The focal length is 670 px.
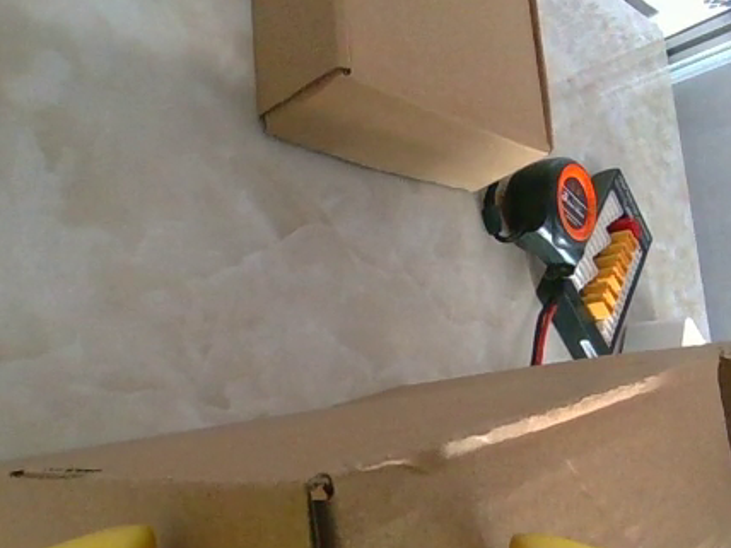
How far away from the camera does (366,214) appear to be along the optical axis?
0.321 meters

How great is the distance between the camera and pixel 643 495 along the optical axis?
134 millimetres

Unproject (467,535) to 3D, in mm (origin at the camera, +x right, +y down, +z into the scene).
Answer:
(14, 36, 91)

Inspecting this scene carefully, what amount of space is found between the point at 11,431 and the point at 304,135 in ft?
0.537

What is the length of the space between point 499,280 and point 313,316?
5.78 inches

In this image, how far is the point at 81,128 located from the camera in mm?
225

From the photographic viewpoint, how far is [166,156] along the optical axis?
248 mm

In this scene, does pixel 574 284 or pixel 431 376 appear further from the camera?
pixel 574 284

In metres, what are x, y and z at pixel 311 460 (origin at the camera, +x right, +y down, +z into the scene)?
(-0.007, 0.026, 0.092)

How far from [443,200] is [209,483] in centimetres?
29.6

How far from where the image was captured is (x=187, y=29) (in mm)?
266

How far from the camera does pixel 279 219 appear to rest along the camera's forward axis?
11.06 inches

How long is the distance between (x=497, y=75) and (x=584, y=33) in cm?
26.2

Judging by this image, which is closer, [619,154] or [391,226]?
[391,226]

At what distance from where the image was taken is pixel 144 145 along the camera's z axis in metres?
0.242

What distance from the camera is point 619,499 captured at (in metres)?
0.127

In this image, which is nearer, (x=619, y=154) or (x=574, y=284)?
(x=574, y=284)
